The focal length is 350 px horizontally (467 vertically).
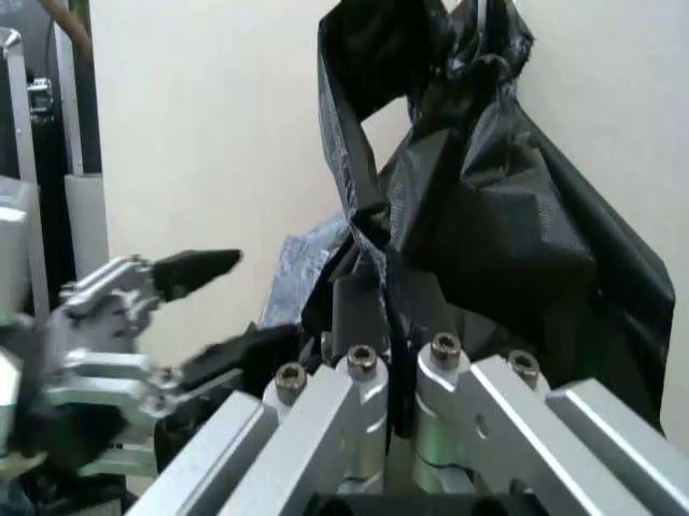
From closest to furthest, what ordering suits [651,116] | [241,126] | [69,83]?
[651,116], [241,126], [69,83]

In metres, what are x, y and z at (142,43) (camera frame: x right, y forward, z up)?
(-0.296, 0.515, 0.243)

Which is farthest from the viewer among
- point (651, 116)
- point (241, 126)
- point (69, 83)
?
point (69, 83)

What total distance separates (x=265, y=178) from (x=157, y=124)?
0.681 ft

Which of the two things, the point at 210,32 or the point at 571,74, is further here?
the point at 210,32

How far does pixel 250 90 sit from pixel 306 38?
0.294 ft

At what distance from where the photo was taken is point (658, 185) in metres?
0.28

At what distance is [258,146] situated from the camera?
1.438 feet

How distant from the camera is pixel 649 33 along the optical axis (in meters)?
0.28

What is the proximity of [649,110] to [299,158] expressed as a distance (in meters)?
0.33

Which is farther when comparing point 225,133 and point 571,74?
point 225,133

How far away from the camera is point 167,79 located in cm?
49.8

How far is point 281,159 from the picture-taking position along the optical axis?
0.43 m

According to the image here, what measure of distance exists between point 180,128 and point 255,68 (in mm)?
145

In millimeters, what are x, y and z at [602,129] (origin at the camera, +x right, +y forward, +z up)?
(224, 297, 85)

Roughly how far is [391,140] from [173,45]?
0.34 meters

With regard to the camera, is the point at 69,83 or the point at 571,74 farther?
the point at 69,83

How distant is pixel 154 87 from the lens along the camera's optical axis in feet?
1.68

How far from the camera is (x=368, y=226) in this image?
128mm

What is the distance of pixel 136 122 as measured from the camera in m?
0.54

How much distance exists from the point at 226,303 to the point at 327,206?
190 mm

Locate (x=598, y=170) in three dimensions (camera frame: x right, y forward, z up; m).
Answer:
(0.224, 0.303, 0.060)

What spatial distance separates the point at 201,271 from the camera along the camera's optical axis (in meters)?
0.26
